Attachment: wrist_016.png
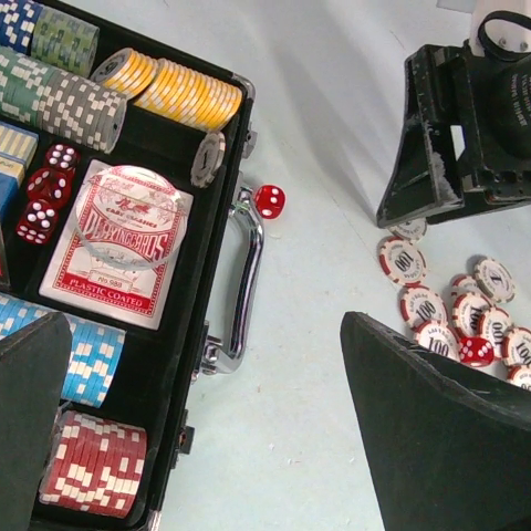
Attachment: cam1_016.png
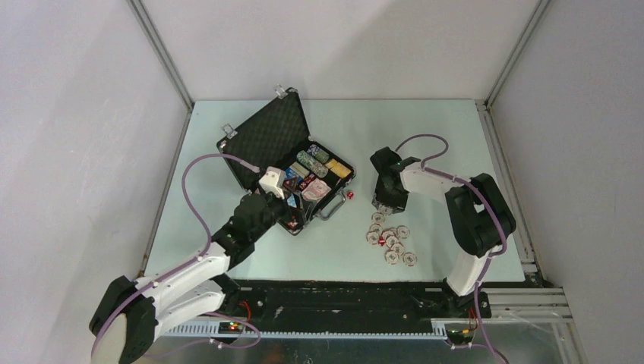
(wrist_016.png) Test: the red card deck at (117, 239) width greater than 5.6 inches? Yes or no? no
